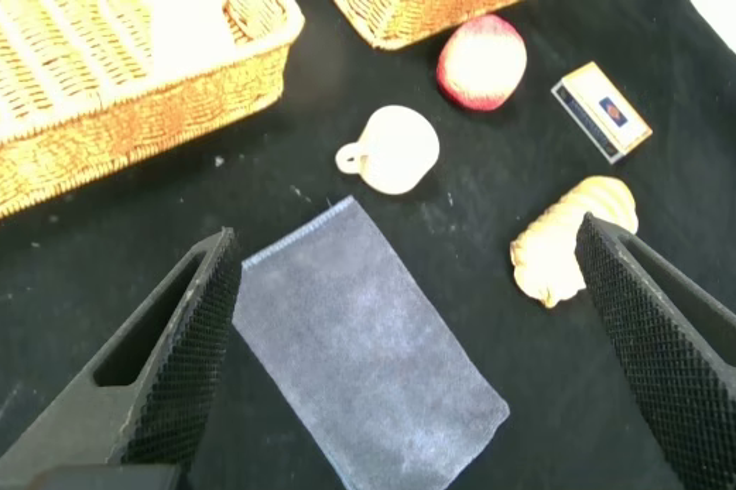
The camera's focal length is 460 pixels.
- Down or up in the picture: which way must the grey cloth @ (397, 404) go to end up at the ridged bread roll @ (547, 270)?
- up
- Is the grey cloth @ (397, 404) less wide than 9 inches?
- yes
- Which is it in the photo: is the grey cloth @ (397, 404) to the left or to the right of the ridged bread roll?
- left
